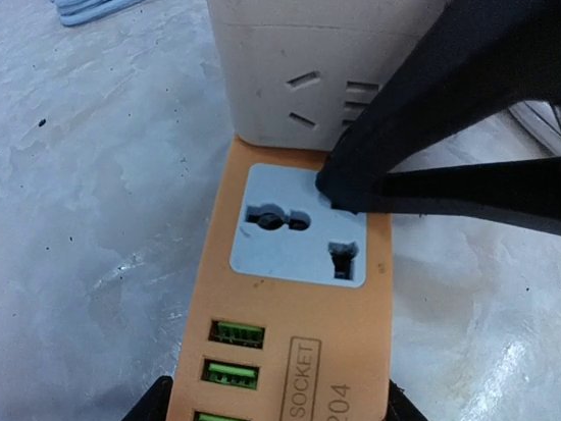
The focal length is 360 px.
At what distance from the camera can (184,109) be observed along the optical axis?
0.159 m

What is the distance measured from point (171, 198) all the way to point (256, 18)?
0.083m

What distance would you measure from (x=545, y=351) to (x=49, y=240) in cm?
19.6

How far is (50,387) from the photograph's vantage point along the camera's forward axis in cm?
9.3

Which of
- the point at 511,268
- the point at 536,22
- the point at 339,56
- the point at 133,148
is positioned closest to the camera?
the point at 536,22

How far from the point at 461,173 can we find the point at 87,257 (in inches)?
4.89

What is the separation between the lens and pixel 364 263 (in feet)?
0.289

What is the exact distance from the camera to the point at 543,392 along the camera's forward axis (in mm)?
95

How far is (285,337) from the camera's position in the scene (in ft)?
0.255

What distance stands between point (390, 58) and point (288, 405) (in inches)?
3.06

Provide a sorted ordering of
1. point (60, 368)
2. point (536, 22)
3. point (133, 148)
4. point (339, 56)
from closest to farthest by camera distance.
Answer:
point (536, 22), point (339, 56), point (60, 368), point (133, 148)

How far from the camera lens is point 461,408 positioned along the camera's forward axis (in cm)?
9.5

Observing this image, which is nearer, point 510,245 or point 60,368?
point 60,368

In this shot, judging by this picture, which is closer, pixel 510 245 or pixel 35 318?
pixel 35 318

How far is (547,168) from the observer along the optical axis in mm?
71

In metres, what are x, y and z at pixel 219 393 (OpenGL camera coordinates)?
(-0.013, -0.040, -0.071)

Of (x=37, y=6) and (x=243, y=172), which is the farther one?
(x=37, y=6)

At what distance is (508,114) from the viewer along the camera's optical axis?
0.556 feet

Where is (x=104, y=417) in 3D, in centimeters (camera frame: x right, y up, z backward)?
(-5.4, -6.5, -9.1)

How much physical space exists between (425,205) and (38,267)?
0.440ft

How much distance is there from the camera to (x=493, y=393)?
0.097m

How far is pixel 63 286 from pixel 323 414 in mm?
99

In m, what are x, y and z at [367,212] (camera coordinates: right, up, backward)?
(0.023, -0.001, -0.093)
